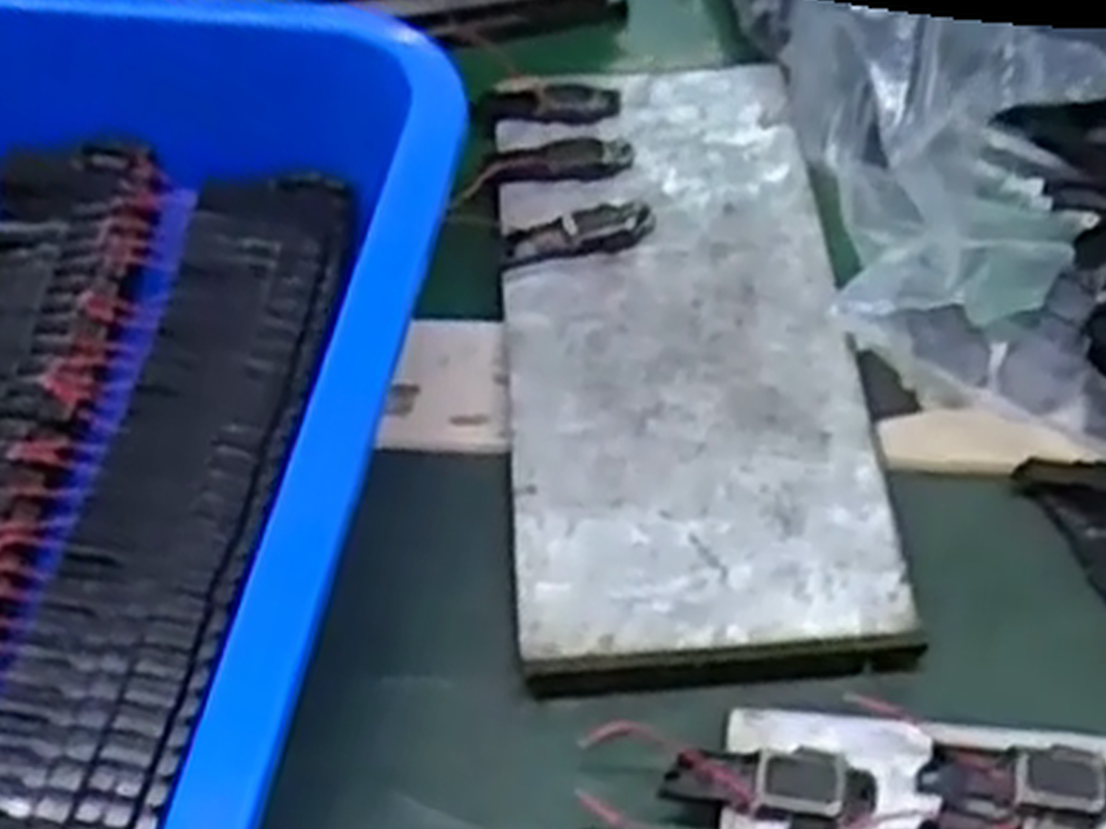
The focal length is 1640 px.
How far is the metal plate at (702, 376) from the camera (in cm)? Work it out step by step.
Endpoints: (678, 70), (719, 673)
Actual size ≈ 14.2 cm
Apparent size = sqrt((719 - 678)^2 + (673 - 70)^2) = 604 px
Depth = focal length * actual size / apparent size = 1640 * 14.2 / 604 = 38.6 cm
